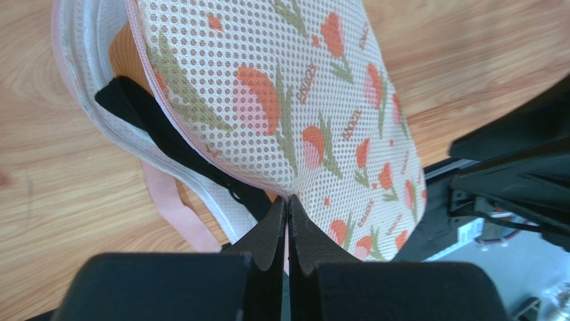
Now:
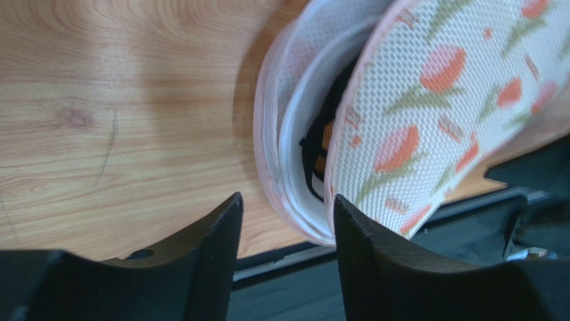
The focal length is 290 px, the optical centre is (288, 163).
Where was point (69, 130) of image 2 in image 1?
out of view
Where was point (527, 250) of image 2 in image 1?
[481, 218]
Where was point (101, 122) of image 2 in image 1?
[17, 179]
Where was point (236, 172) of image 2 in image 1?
[144, 196]
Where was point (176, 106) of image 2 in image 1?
[75, 156]
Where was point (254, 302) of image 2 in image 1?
hidden
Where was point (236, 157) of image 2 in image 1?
[140, 185]
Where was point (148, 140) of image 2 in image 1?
[61, 185]
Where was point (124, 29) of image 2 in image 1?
[13, 108]
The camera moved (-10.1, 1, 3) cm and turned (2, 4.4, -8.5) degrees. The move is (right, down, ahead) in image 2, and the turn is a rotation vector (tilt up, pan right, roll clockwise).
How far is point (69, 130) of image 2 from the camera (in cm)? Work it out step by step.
Same point in image 1: out of view, so can't triangulate
Depth ≈ 14.5 cm
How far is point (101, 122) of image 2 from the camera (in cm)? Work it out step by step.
Same point in image 1: (17, 179)
Lens distortion: small
Without the rotation = (17, 179) rotated by (-2, -4.4, 8.5) degrees = (-28, 146)
Parallax in x = -28 - 101 = -129 px
Pixels from centre = -28 - 288 = -316 px
Depth = (focal length × move right - pixels from centre × move ahead) / parallax = (290 × (-10.1) - (-316) × 3) / (-129) = (-2929 - (-948)) / (-129) = -1981 / (-129) = 15.4 cm
